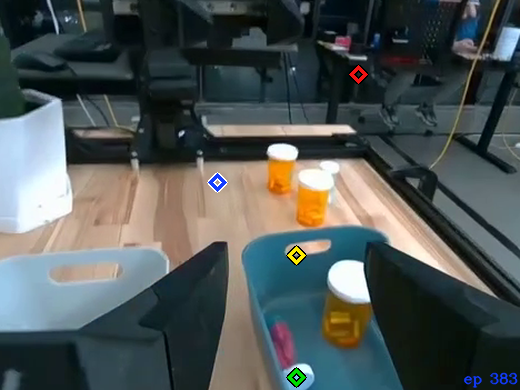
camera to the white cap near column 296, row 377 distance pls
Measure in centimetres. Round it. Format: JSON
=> {"estimate_cm": 21}
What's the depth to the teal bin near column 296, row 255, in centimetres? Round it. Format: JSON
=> {"estimate_cm": 35}
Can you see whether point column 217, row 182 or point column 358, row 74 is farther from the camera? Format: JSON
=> {"estimate": "point column 358, row 74"}
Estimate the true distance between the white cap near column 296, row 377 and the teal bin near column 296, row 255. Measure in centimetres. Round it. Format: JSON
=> {"estimate_cm": 14}
